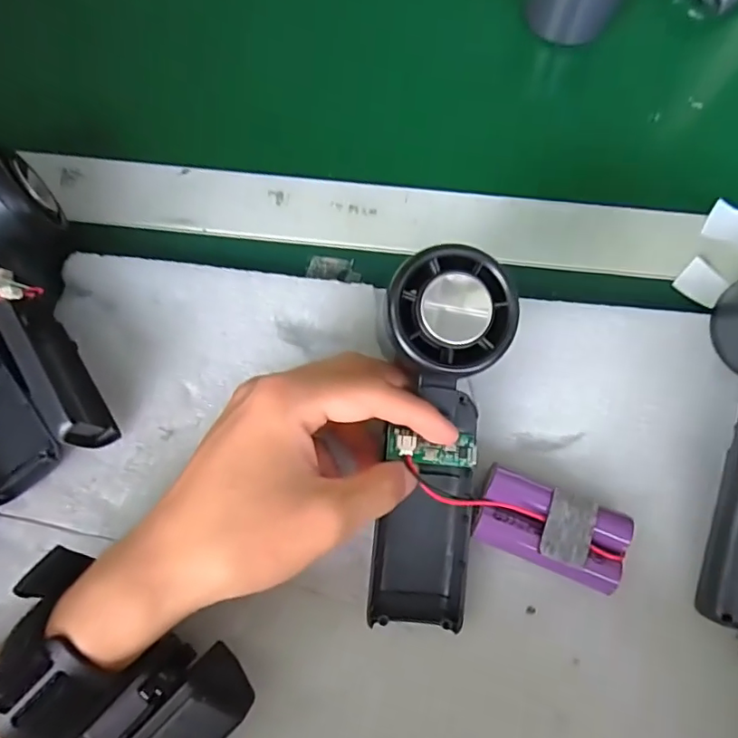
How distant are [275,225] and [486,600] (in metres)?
0.226

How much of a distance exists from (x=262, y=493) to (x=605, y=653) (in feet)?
0.572

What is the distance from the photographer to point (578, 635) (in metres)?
0.247

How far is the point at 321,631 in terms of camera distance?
0.818ft

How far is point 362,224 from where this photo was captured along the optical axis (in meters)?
0.310

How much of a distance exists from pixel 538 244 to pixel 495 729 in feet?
0.774

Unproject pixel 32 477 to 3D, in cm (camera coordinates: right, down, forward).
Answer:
(-16.4, 5.3, 26.4)

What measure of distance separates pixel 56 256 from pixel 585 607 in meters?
0.319

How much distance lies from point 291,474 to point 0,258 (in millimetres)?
185

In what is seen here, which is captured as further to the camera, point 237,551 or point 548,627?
point 548,627

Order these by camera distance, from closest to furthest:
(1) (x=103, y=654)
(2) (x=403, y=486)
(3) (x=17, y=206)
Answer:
(1) (x=103, y=654) < (2) (x=403, y=486) < (3) (x=17, y=206)

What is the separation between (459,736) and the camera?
0.784 feet

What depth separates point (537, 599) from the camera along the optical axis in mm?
251

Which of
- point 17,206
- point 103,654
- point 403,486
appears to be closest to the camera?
point 103,654

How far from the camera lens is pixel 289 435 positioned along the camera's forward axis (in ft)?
0.660

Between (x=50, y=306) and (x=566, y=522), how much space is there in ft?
0.917

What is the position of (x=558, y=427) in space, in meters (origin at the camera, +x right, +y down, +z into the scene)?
(0.094, 0.029, 0.270)

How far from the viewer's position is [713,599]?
0.239 m

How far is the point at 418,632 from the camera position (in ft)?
0.817

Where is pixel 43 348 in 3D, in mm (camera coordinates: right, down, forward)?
(-162, -10, 269)

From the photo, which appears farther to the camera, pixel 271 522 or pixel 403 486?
pixel 403 486

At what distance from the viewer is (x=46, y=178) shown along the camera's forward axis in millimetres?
307

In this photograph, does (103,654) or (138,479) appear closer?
(103,654)
